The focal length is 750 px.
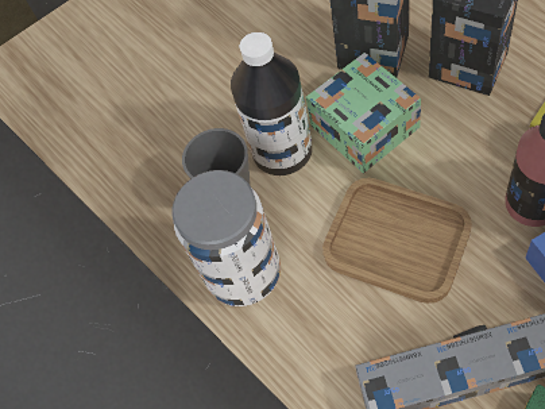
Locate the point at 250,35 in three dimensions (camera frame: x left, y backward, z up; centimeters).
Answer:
(2.1, -70.6, 15.8)

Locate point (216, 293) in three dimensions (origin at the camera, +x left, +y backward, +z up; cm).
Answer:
(5.5, -75.4, -8.8)

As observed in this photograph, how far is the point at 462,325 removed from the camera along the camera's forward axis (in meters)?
0.73

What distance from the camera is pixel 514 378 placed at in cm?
66.9

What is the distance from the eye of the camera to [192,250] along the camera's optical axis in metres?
0.67

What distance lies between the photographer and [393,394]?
2.195ft

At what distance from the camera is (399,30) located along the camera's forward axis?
83.1 cm

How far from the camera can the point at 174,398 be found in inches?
9.50

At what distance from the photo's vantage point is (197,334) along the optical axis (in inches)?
10.37

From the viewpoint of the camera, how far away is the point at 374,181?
2.645 ft

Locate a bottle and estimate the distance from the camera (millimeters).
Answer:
(271, 107), 730 millimeters
